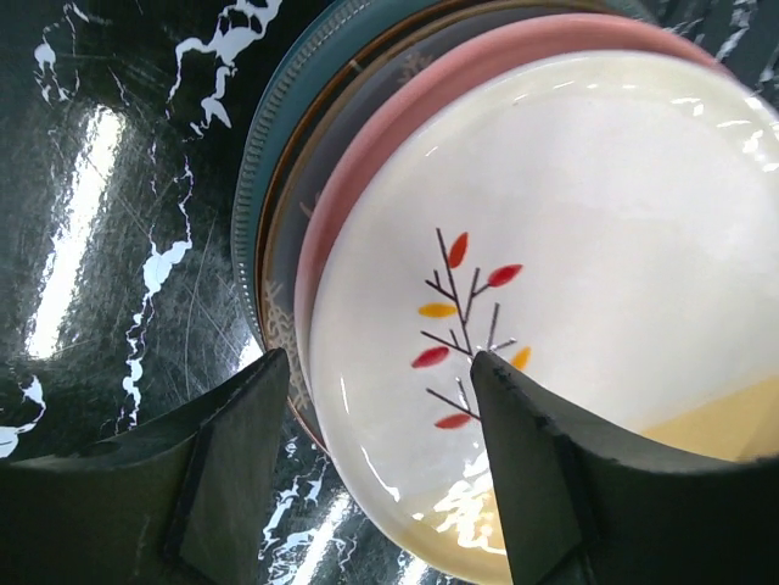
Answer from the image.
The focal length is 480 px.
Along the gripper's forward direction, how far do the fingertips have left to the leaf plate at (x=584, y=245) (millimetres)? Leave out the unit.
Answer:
46
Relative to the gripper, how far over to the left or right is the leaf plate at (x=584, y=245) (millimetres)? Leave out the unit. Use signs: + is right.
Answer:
+73
